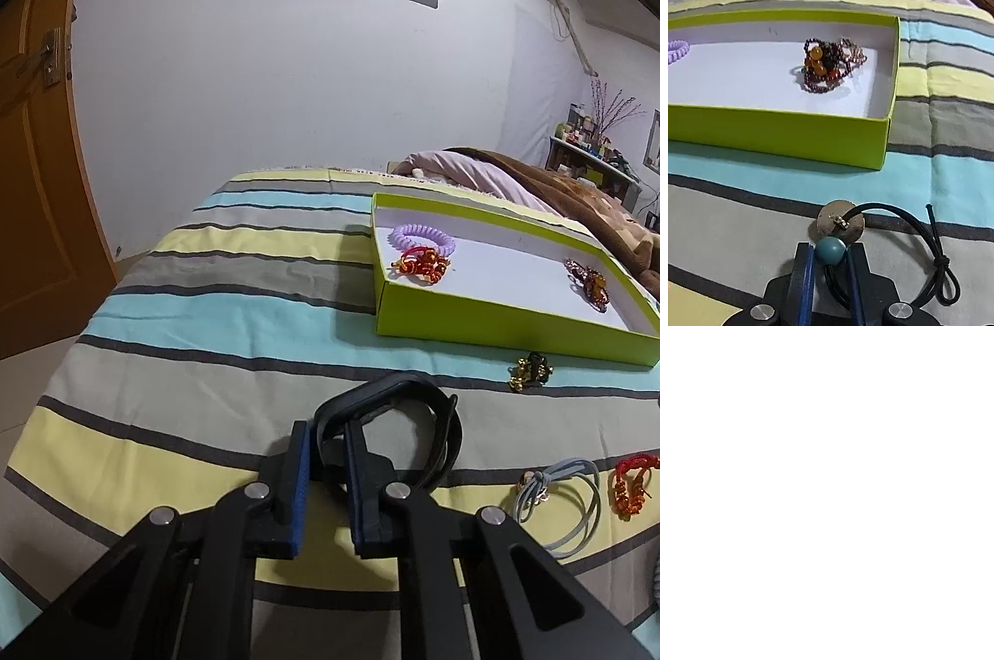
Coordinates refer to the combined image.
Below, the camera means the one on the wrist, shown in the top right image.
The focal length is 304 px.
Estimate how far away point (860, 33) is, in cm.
24.6
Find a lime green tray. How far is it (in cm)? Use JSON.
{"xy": [740, 130], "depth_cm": 15.9}
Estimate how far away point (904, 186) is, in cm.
15.3
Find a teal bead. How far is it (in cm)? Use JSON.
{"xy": [831, 249], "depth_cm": 11.7}
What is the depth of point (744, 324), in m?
0.07
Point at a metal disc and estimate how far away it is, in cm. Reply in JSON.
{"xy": [842, 226], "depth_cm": 13.0}
